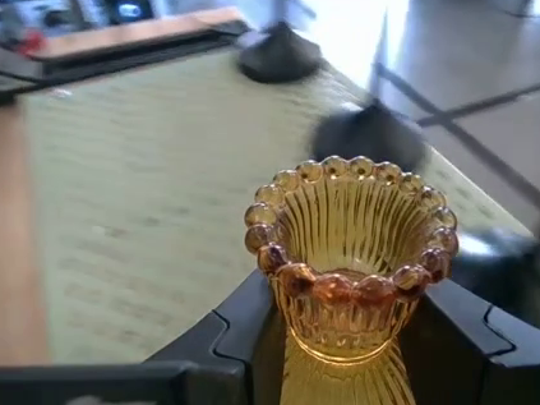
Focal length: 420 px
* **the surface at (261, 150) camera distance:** 25.0 cm
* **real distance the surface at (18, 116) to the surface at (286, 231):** 56.0 cm
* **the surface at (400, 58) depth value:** 242.9 cm
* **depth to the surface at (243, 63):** 31.4 cm
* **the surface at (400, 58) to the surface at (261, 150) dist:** 246.1 cm
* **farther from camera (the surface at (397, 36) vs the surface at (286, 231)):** The surface at (397, 36)
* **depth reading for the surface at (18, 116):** 53.8 cm
